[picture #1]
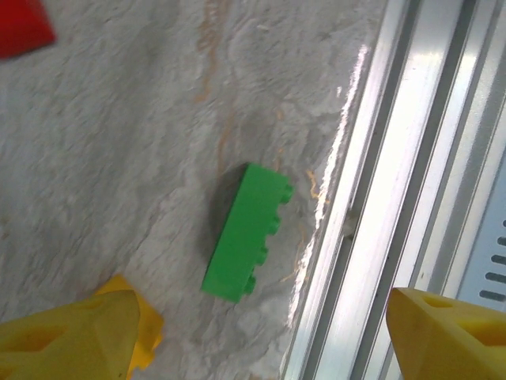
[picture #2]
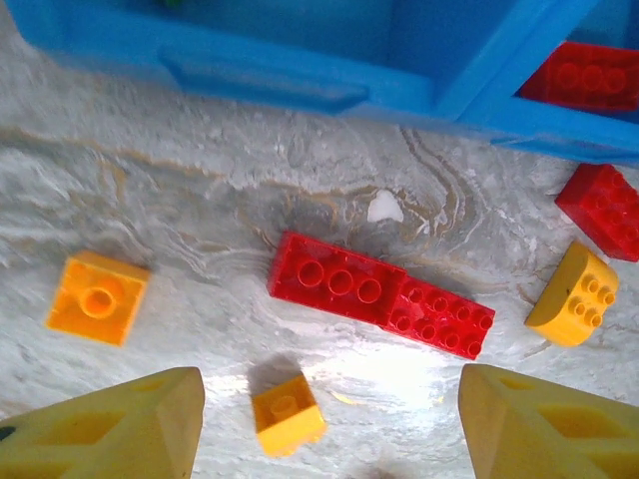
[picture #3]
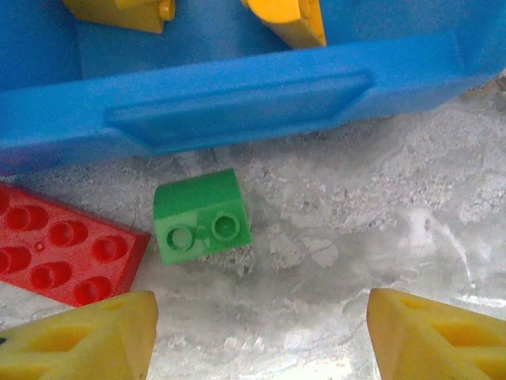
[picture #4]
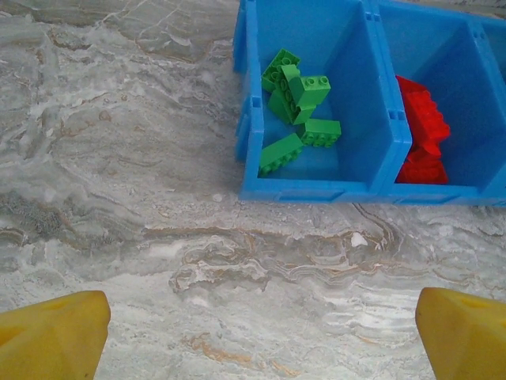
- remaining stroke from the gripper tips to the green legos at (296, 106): 293 millimetres
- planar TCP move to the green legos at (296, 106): Right 41 millimetres, then up 5 millimetres
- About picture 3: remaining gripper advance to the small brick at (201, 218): 23 millimetres
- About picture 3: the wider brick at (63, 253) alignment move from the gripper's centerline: Left 73 millimetres, then up 2 millimetres
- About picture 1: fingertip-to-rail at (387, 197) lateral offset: Right 71 millimetres
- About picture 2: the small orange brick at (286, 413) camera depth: 190 millimetres
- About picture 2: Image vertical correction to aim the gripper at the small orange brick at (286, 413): Down
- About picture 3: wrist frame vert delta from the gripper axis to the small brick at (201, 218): Up 17 millimetres
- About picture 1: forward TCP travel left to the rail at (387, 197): 86 millimetres
